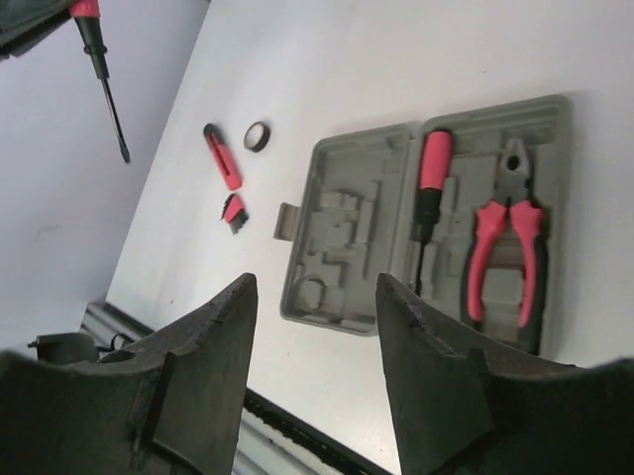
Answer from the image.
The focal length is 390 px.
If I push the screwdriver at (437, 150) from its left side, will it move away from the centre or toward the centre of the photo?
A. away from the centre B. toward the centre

A

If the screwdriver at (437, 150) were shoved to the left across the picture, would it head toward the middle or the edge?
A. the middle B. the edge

A

